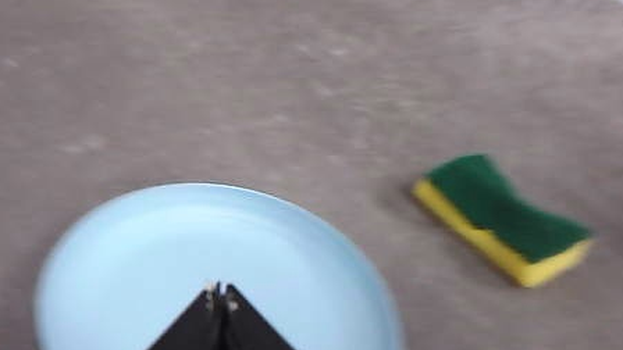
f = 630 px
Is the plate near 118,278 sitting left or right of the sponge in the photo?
left
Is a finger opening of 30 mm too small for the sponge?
Yes.
